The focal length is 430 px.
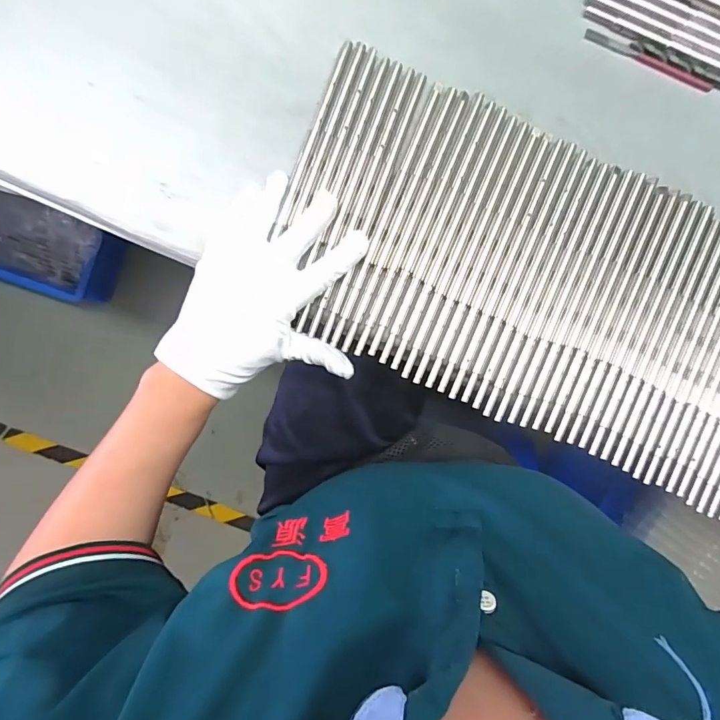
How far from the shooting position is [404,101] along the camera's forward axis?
1.061 ft

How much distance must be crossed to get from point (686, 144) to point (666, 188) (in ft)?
0.130

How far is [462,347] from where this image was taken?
322mm

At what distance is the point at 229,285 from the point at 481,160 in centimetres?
21.0

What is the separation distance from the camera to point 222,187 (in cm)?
32.9

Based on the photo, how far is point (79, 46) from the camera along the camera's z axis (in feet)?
1.077

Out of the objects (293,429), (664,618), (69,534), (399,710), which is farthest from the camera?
(293,429)

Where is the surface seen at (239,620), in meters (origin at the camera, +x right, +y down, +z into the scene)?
(-0.056, 0.123, 0.204)

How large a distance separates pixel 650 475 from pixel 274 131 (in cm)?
39.0

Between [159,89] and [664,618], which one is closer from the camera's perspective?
[664,618]

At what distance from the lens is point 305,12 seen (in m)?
0.325

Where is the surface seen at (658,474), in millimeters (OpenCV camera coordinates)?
(235, 90, 317)

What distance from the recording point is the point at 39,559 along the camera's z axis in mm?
298

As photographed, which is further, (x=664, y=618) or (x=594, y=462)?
(x=594, y=462)

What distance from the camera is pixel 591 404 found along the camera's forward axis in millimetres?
319

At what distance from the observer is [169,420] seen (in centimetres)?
31.6

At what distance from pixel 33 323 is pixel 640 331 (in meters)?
1.239

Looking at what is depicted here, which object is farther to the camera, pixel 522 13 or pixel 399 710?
pixel 522 13

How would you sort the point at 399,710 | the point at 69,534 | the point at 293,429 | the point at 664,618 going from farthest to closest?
the point at 293,429, the point at 69,534, the point at 664,618, the point at 399,710

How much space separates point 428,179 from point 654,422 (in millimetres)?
256

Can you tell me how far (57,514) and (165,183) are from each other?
0.803 feet

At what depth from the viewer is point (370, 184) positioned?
1.058ft

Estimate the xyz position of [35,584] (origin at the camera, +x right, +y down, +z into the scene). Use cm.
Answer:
(-20.7, 14.5, 28.9)
